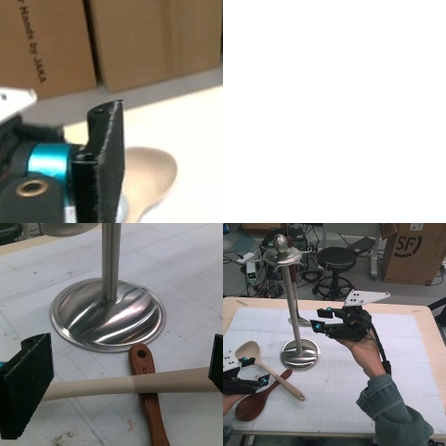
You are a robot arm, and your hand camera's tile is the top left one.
1. From this vantage point, how far off is the surface at (163, 120)?
0.60 metres.
2. For this image, determine the depth of the surface at (181, 144).
0.53 metres.
3. How far is the surface at (34, 114) from me, looking through this camera?
1.91 metres.
4. What distance is the surface at (157, 12) from the camera at?
1.84 metres.
5. Give the 3D distance separating the surface at (177, 73) and the surface at (147, 113).
1.50 metres.
6. Of the surface at (147, 113) and the surface at (177, 73), which is a longer way from the camera?
The surface at (177, 73).
7. How far is the surface at (91, 52) from me, looking through this camera?
2.00 metres.
8. So how far is the surface at (163, 120) from the surface at (181, 144)?
0.08 metres.
